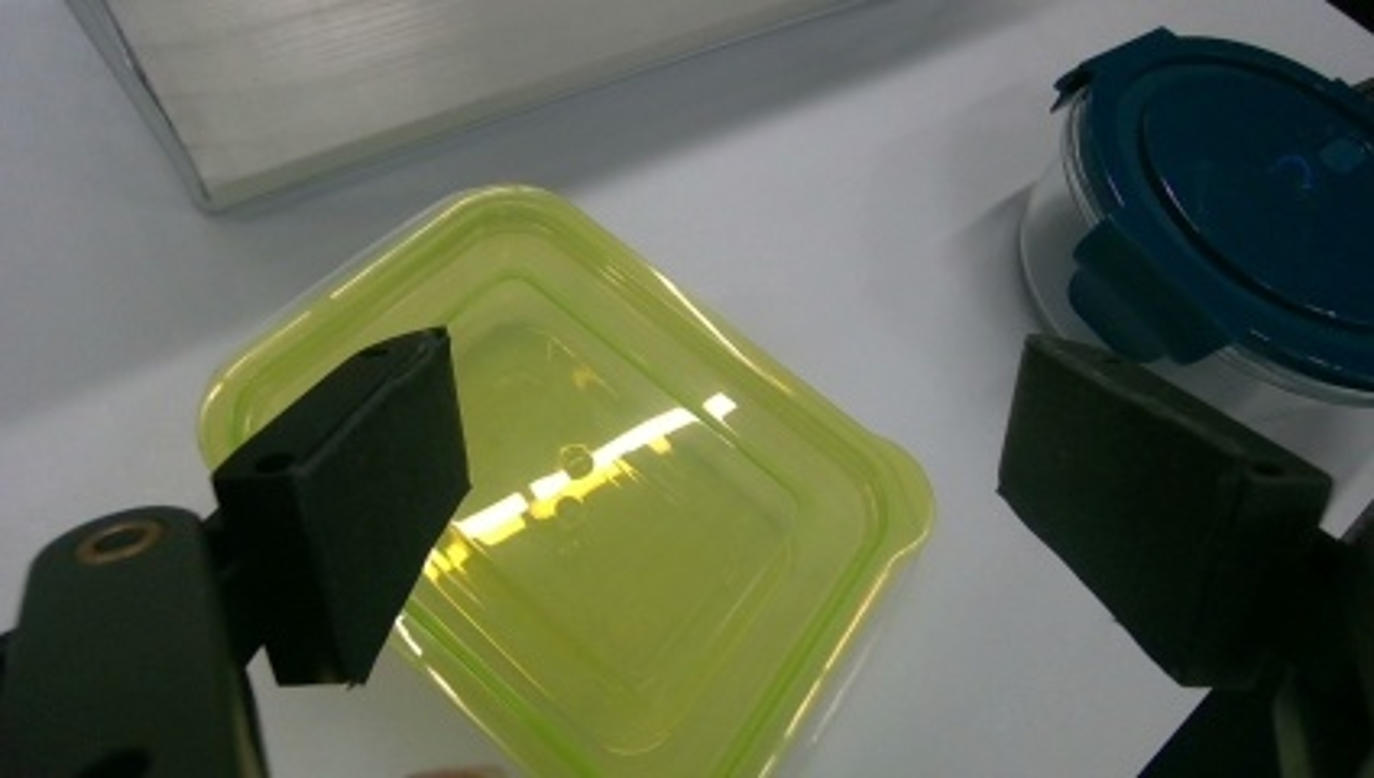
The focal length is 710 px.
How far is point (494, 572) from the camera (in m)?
0.197
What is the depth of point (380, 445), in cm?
8.2
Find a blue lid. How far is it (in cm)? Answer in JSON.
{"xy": [1249, 192], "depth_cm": 22.7}
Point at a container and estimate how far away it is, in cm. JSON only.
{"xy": [633, 552], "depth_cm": 20.7}
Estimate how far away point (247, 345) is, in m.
0.215
